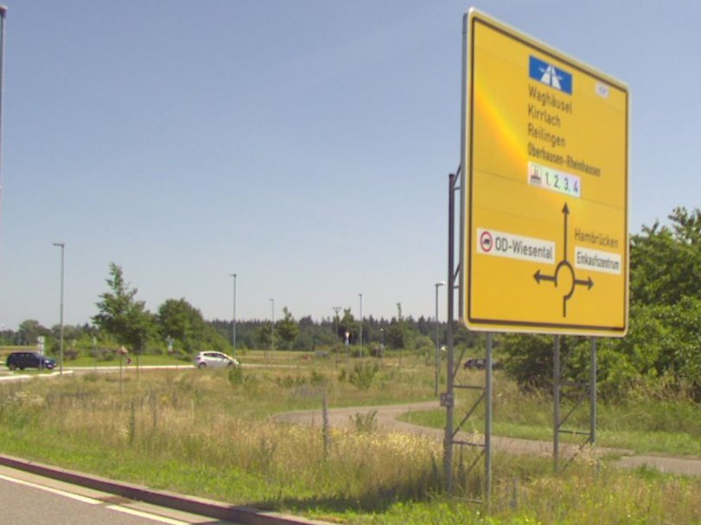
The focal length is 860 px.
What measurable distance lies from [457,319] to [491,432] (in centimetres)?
1198

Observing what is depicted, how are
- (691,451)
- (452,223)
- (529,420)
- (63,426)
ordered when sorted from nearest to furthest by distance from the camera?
1. (452,223)
2. (691,451)
3. (63,426)
4. (529,420)

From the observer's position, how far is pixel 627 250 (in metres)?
10.3

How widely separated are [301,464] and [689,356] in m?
12.4

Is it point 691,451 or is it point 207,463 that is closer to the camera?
point 207,463

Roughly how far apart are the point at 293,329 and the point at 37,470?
201 feet

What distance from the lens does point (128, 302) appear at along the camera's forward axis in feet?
123

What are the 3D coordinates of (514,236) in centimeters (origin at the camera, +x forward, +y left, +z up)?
(878, -168, 26)

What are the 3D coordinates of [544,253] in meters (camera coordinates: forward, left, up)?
(9.18, -2.09, 0.09)

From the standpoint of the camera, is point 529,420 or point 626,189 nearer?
point 626,189

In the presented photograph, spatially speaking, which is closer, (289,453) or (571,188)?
(571,188)

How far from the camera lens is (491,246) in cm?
846

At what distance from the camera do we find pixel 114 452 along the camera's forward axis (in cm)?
1340

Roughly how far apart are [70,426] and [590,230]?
469 inches

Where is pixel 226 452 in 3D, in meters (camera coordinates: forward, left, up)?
(11.82, 1.70, -2.55)

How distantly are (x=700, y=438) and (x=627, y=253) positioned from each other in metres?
7.23

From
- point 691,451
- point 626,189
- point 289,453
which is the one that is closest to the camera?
point 626,189

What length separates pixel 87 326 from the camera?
3702 centimetres

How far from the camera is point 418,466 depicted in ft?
34.0

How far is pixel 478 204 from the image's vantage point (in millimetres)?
8397

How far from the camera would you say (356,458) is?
1099 centimetres

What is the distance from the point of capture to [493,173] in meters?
8.61

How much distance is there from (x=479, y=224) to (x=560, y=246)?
1436mm
